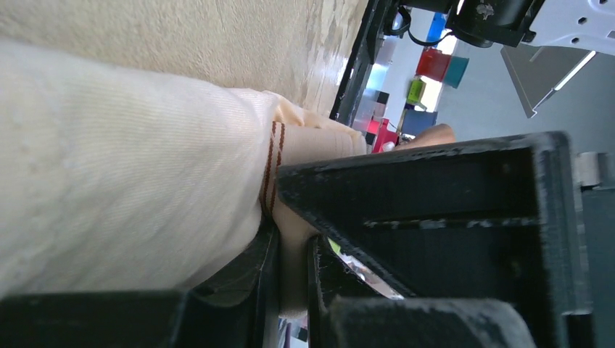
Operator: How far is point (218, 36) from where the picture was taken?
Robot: 3.1 inches
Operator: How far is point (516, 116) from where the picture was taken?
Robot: 101.6 inches
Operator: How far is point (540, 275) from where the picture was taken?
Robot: 3.5 inches
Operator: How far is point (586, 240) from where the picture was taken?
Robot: 3.6 inches
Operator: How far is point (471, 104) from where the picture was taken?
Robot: 102.3 inches
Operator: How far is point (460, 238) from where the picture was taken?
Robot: 3.8 inches
